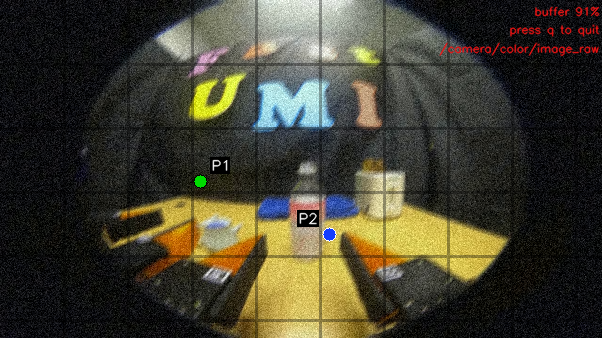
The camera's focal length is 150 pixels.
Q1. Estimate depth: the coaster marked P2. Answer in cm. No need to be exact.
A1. 34

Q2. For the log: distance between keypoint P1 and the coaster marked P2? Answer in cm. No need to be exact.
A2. 65

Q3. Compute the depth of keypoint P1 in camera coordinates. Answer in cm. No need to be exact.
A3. 62

